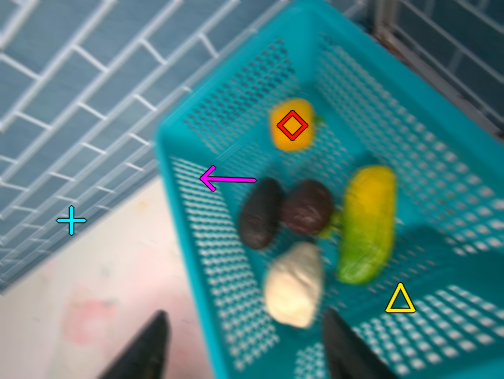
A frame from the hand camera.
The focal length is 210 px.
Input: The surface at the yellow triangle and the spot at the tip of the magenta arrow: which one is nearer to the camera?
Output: surface at the yellow triangle
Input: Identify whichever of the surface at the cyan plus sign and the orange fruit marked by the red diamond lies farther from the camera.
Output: surface at the cyan plus sign
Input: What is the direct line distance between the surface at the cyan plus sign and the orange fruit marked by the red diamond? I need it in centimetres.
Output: 55.6
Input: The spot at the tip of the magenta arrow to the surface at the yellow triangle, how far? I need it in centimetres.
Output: 28.1
